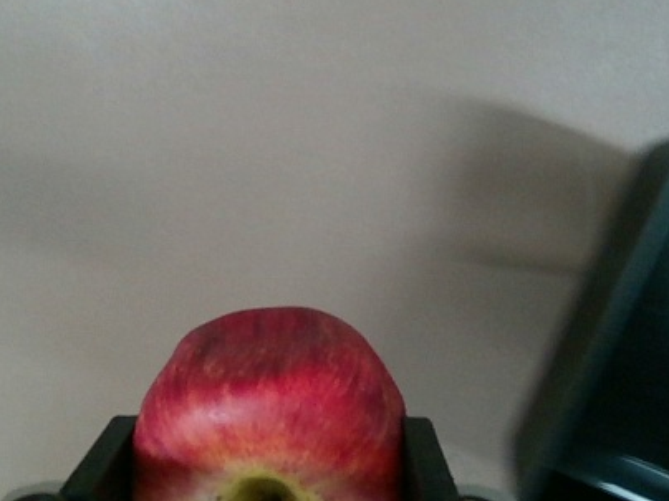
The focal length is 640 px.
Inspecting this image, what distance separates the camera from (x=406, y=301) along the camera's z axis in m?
0.491

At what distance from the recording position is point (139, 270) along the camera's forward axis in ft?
1.604

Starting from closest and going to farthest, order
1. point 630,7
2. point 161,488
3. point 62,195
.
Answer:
point 161,488, point 630,7, point 62,195

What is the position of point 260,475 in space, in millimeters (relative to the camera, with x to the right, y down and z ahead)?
(-16, 47, 136)

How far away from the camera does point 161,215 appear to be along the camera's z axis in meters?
0.476

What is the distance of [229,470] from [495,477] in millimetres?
453

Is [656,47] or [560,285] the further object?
[560,285]

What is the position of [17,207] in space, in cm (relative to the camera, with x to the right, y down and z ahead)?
(-24.1, -3.3, 47.6)

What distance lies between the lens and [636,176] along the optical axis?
459 mm

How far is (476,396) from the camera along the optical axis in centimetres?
51.3

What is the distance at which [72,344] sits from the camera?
0.509 metres

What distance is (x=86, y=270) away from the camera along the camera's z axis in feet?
1.607

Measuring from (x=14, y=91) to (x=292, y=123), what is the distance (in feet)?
0.667

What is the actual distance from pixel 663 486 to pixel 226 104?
442 mm

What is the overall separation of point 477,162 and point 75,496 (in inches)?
15.17

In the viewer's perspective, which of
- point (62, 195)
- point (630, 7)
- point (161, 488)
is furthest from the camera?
point (62, 195)

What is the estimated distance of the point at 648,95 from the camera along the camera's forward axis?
0.442 metres

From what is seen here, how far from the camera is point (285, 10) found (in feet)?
1.410

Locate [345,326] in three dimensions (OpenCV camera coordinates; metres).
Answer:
(0.003, 0.020, 0.167)

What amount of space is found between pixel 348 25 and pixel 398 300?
20.3 cm

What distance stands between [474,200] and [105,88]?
0.909 feet
